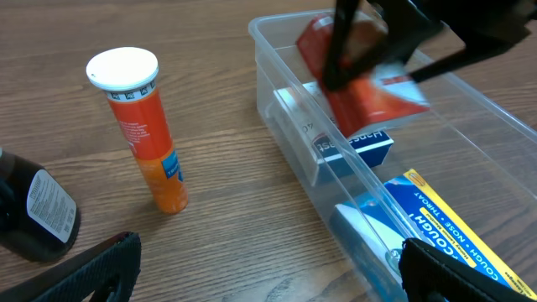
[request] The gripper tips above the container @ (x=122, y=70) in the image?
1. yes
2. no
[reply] 2
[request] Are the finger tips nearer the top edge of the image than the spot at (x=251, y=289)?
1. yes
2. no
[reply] 1
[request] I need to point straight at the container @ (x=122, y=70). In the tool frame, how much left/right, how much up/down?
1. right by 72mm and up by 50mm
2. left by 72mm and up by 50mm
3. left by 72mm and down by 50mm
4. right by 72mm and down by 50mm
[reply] 2
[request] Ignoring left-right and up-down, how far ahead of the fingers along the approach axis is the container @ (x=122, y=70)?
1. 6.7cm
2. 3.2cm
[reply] 1
